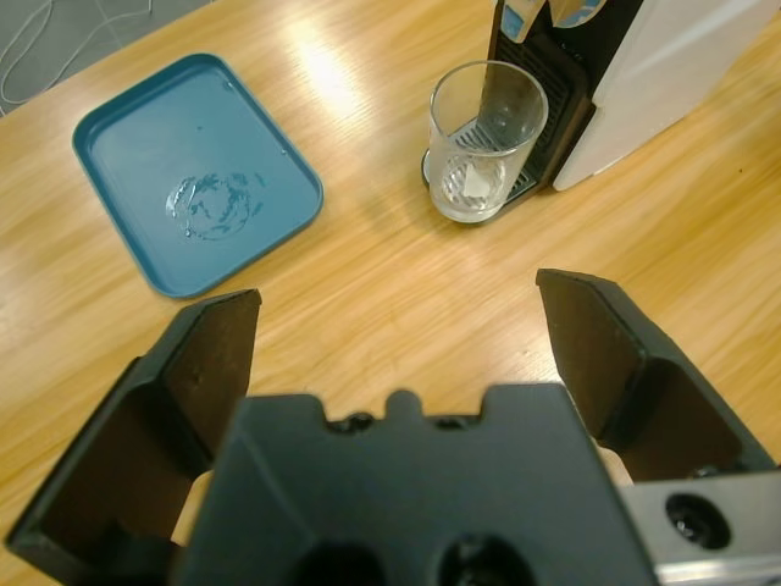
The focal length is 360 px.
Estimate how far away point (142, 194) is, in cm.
33.6
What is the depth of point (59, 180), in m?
0.343
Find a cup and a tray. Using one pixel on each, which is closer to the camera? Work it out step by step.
Cup: at (465, 165), depth ≈ 22.9 cm
Tray: at (201, 183), depth ≈ 33.8 cm
Depths: 22.9 < 33.8
Closer: cup
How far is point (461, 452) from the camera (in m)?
0.049
